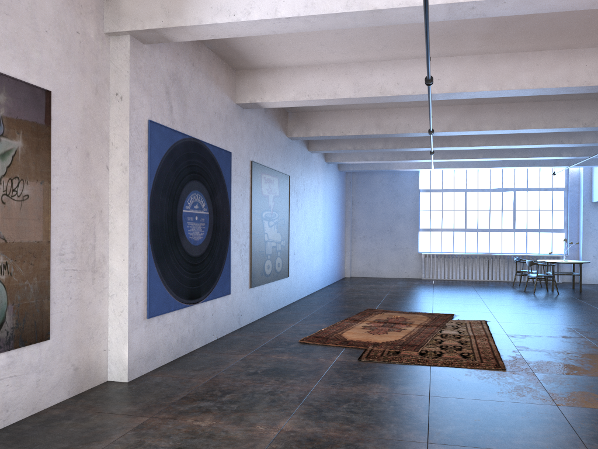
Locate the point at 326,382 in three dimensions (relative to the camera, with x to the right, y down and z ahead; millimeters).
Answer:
(53, 1479, 5236)

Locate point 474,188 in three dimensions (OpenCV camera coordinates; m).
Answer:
(5.06, -1.56, 17.04)

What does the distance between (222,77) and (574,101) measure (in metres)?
6.39

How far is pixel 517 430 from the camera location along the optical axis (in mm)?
3979

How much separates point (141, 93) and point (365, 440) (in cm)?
401

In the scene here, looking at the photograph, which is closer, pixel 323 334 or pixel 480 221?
pixel 323 334

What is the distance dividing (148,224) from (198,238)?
3.94ft

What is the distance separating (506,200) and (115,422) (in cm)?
1511

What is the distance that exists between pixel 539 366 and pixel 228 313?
4.28 metres

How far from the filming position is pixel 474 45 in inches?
266

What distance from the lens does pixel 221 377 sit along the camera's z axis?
17.6ft

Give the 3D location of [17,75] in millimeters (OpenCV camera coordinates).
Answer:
(-2385, -1258, 4066)

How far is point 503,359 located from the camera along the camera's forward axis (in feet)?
20.4

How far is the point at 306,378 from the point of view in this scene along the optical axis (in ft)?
17.6

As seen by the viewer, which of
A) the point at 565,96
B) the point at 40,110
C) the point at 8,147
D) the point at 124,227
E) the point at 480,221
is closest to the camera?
the point at 8,147

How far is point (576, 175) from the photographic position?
1628cm

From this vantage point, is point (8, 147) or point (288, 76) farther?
point (288, 76)

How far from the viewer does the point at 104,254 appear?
16.9 ft

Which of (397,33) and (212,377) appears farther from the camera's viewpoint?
(397,33)

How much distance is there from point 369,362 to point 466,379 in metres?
1.14

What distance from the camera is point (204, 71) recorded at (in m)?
6.83

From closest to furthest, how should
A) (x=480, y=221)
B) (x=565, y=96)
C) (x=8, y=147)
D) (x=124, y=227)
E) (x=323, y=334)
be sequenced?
(x=8, y=147)
(x=124, y=227)
(x=323, y=334)
(x=565, y=96)
(x=480, y=221)

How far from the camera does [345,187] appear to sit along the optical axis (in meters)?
17.5
